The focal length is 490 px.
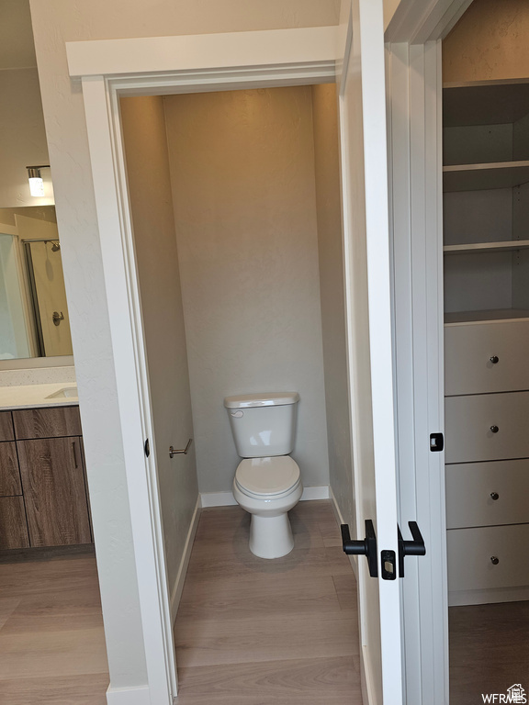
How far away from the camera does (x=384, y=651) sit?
821mm

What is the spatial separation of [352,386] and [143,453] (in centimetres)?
68

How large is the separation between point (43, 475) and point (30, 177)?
170 cm

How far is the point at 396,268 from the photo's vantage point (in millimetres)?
1317

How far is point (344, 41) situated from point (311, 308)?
2037 millimetres

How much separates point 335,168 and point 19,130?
186cm

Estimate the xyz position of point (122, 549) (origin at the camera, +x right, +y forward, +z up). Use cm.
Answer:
(-47, 165, -66)

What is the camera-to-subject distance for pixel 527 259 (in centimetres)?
207

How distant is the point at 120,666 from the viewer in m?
1.70

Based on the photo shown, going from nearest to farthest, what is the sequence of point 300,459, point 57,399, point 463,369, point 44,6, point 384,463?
point 384,463 → point 44,6 → point 463,369 → point 57,399 → point 300,459

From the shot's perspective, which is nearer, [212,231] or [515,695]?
[515,695]

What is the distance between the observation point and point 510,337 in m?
1.88

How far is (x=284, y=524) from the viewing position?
2.56 m

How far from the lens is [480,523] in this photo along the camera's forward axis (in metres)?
2.01

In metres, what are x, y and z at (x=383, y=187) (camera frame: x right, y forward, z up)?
(0.18, 0.74, 0.25)

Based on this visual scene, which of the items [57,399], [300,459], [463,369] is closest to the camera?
[463,369]

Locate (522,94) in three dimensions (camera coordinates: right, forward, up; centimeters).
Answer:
(90, 172, 90)

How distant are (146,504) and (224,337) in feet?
5.17

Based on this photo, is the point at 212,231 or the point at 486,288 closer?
the point at 486,288

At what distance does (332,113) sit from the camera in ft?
7.26

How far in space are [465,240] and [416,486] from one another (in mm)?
1259

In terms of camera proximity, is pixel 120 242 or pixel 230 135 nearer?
pixel 120 242

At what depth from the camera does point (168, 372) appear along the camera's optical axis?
7.83ft
